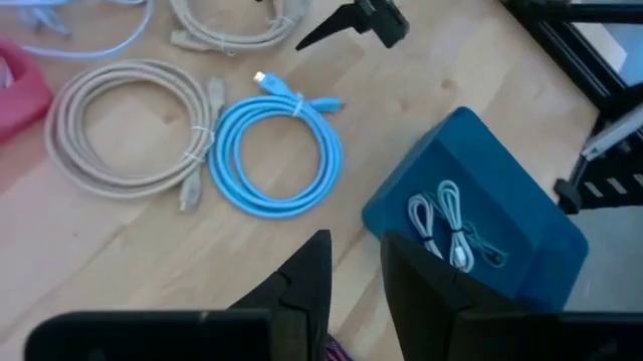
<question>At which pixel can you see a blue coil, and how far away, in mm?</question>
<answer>(x=281, y=155), 379mm</answer>
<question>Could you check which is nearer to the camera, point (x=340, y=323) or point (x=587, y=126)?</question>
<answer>Point (x=340, y=323).</answer>
